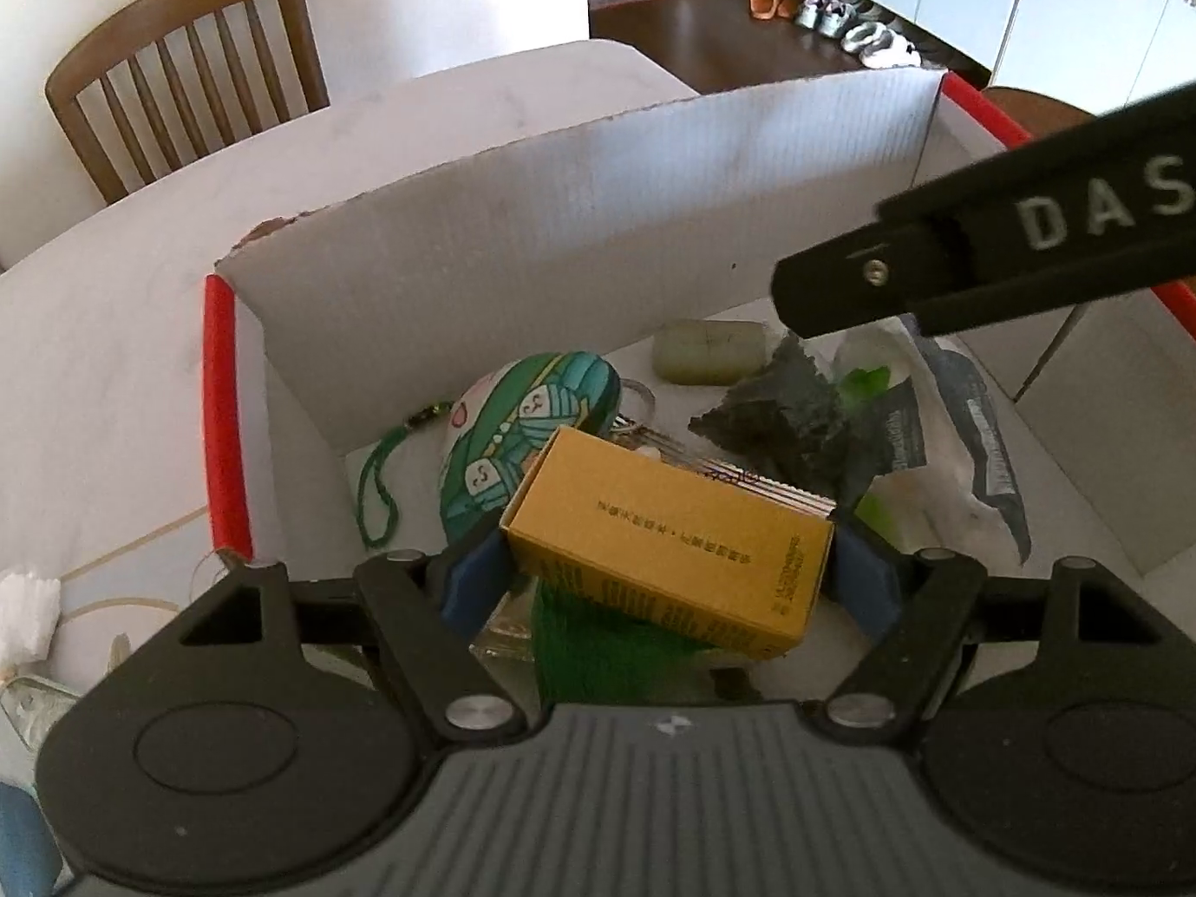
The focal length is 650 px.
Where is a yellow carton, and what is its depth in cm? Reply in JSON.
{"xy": [666, 545], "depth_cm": 13.9}
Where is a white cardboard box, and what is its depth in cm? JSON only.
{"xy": [1157, 459], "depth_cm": 18.8}
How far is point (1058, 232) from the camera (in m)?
0.06
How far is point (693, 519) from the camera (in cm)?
14.2
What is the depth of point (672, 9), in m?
2.19
